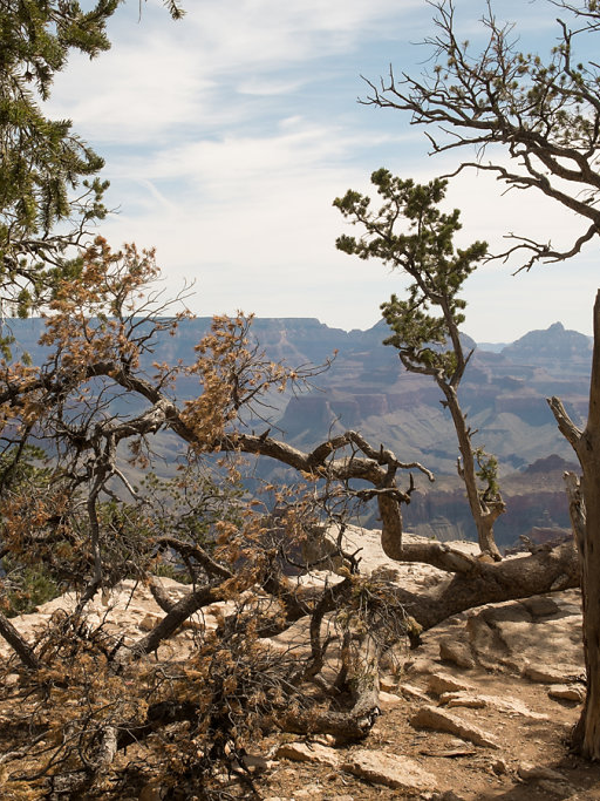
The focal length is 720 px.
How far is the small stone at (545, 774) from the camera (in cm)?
506.2
